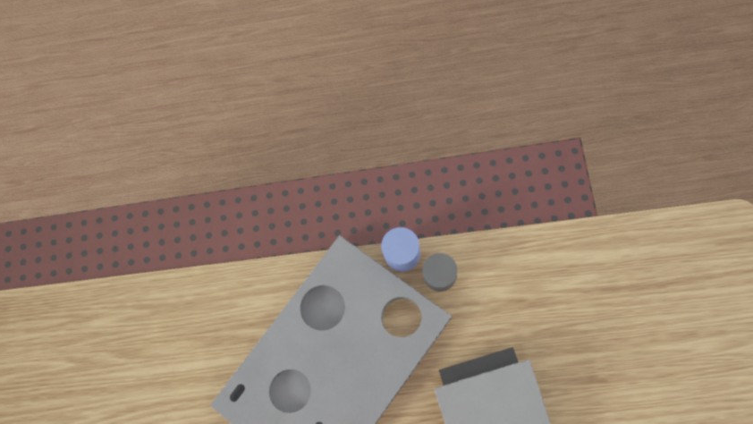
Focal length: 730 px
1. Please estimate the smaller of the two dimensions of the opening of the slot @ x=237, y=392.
Roughly 0.7 centimeters
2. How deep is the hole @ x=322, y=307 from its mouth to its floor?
Roughly 1.0 centimeters
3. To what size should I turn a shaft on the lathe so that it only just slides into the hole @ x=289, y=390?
Roughly 3.3 centimeters
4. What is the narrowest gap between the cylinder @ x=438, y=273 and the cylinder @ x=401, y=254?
Roughly 0.7 centimeters
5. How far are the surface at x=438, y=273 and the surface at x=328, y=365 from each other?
Roughly 11.2 centimeters
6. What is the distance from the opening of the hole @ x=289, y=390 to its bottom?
Roughly 0.8 centimeters
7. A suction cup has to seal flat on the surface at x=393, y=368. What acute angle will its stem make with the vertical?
Roughly 0°
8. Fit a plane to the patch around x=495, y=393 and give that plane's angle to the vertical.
Roughly 80°
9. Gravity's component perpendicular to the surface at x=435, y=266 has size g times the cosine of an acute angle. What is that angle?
Roughly 0°
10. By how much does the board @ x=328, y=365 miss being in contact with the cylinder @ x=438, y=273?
Roughly 0.9 centimeters
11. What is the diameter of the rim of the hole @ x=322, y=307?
Roughly 3.6 centimeters
